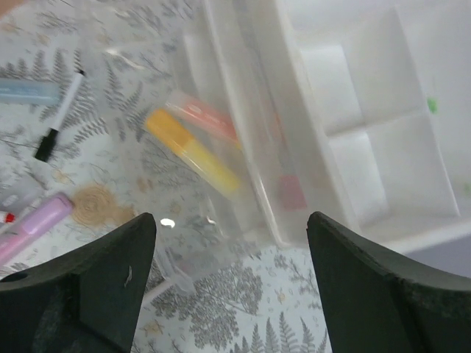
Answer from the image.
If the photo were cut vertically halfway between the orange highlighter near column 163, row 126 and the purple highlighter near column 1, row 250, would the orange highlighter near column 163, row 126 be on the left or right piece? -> Right.
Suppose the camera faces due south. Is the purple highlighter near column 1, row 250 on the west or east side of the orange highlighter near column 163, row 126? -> East.
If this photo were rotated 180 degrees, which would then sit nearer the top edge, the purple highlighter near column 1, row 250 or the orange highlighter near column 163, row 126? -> The purple highlighter.
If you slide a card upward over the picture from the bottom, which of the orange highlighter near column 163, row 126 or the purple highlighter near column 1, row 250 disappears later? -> The orange highlighter.
